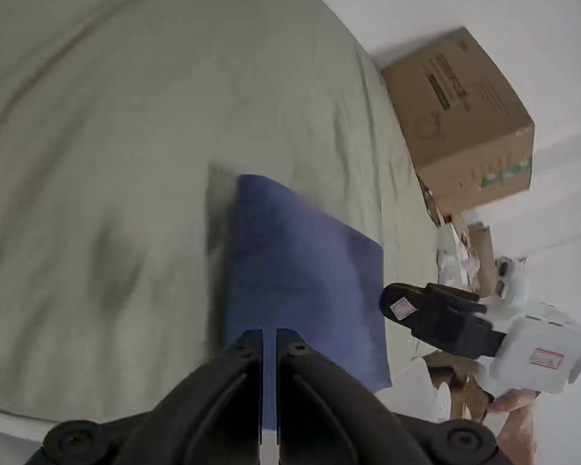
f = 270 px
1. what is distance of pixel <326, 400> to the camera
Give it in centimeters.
Somewhere near 6.4 centimeters.
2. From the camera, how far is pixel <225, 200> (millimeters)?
212 millimeters or so.
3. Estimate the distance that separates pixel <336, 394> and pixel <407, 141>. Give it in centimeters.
My estimate is 109.0 centimeters.
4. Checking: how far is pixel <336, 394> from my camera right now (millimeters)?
Roughly 65 millimeters from the viewpoint.
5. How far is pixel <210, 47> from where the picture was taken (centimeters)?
Depth: 24.1 centimeters.
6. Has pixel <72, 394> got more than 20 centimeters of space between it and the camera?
No
